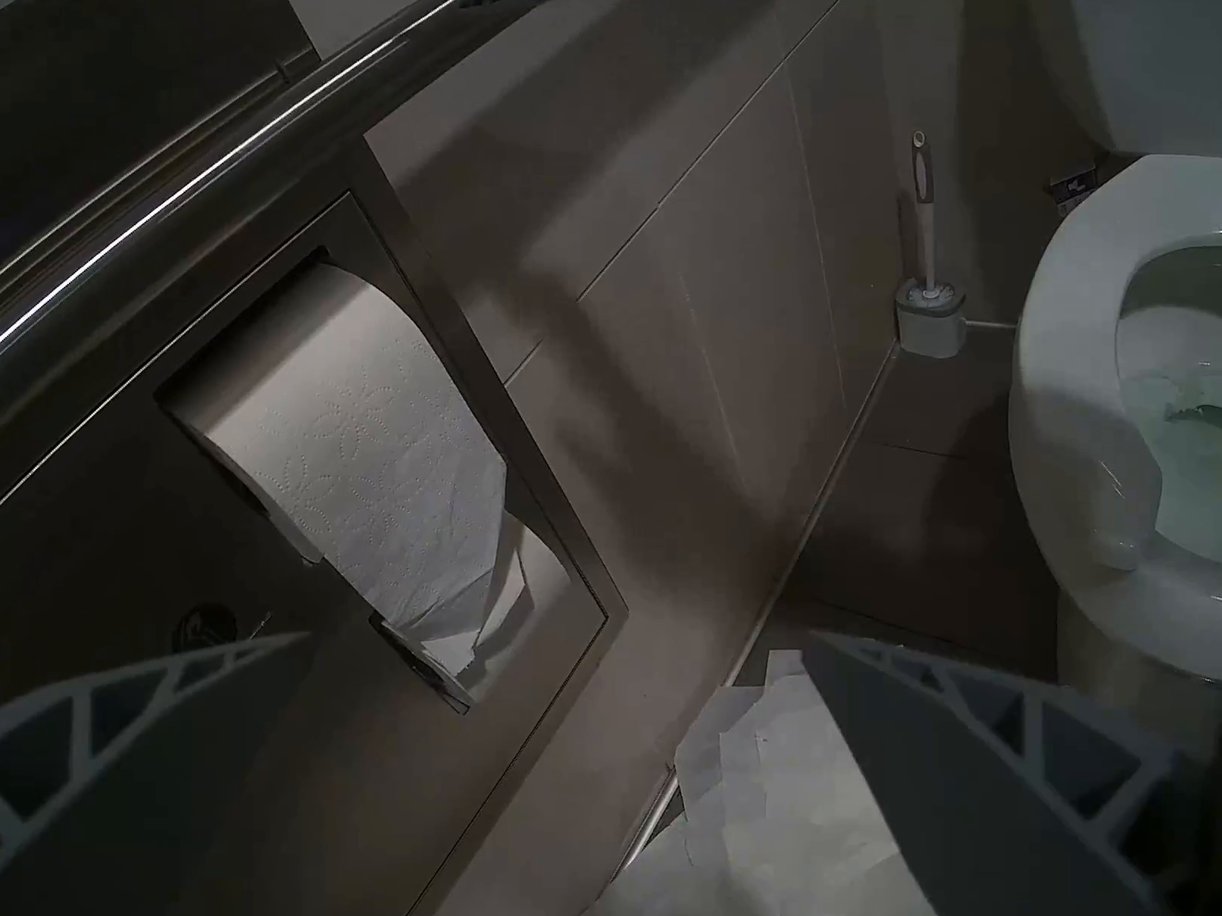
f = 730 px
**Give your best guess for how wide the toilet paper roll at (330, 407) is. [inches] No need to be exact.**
Probably around 5 inches.

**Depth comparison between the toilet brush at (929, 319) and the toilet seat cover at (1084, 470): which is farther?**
It would be the toilet brush.

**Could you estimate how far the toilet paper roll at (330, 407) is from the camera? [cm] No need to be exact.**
It's 38 centimeters away.

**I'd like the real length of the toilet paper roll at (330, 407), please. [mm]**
Estimated 221 millimeters.

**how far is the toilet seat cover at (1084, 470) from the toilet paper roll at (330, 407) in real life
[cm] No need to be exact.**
It's about 50 centimeters.

